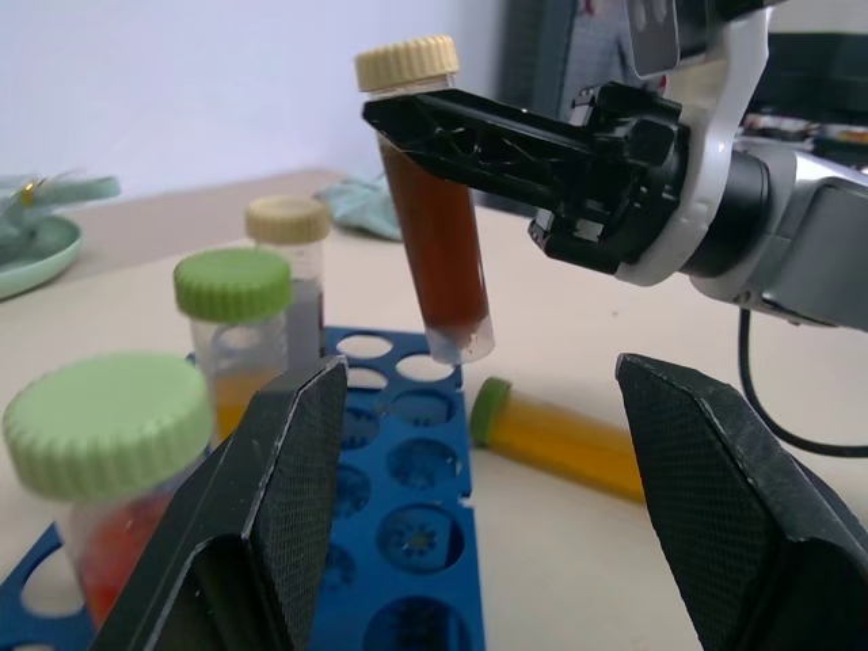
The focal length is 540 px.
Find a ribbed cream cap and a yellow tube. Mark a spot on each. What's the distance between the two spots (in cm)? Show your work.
Ribbed cream cap: pixel (408, 61), depth ≈ 15.4 cm
Yellow tube: pixel (522, 427), depth ≈ 26.5 cm
Gap in the image plane ≈ 13.7 cm
Depth gap = 26.5 - 15.4 = 11.1 cm
Total distance = √(gap in the image plane² + depth gap²) = √(13.7² + 11.1²) = 17.6 cm
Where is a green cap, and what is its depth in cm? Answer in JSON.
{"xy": [110, 426], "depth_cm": 9.4}
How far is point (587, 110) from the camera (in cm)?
17.9
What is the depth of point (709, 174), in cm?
16.7
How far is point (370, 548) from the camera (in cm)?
15.9
